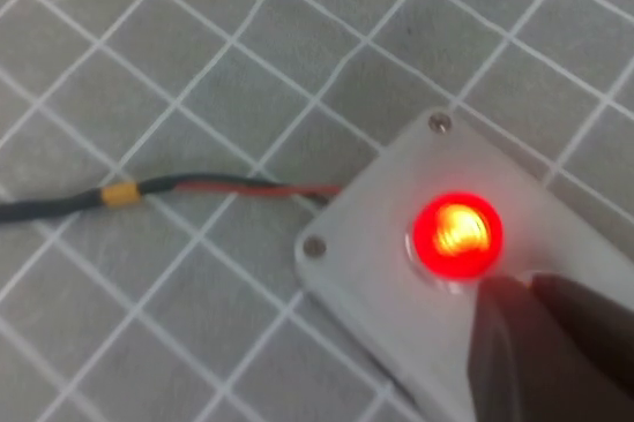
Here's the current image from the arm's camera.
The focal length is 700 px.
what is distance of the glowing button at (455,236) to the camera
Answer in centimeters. 20.9 centimeters
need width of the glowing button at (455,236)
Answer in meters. 0.028 meters
